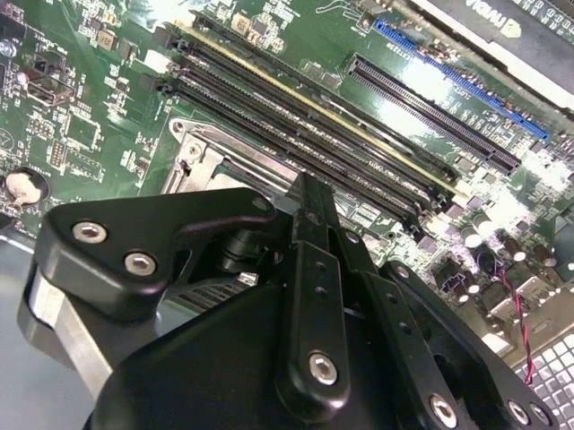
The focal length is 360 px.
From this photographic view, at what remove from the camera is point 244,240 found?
108 millimetres

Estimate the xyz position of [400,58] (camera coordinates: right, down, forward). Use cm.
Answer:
(5.0, -6.7, 15.4)

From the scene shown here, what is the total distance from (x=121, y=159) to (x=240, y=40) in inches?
3.64

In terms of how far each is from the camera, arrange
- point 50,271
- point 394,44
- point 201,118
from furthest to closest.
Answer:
point 201,118 > point 394,44 > point 50,271

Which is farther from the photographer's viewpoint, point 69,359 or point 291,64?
point 291,64

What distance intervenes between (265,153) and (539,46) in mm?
120

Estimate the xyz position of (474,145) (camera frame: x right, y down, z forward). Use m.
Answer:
(0.086, -0.030, 0.160)

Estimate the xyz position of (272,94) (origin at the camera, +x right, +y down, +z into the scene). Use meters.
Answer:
(-0.006, -0.055, 0.165)

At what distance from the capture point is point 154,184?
0.650 ft

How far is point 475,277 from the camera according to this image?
202 mm

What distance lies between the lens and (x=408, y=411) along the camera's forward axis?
0.216 feet

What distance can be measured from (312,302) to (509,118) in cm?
14.0

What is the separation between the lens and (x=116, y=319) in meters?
0.070

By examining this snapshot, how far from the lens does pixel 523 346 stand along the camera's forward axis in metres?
0.185

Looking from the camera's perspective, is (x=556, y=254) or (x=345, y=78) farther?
(x=556, y=254)

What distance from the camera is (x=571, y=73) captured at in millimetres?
88

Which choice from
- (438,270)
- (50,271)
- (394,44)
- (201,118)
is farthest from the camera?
(438,270)

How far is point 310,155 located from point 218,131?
48mm

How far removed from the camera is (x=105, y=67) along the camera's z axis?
0.558ft

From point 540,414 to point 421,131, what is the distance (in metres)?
0.121

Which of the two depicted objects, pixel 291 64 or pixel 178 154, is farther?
pixel 178 154

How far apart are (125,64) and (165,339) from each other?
0.494ft

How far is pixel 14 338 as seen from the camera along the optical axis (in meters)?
0.182
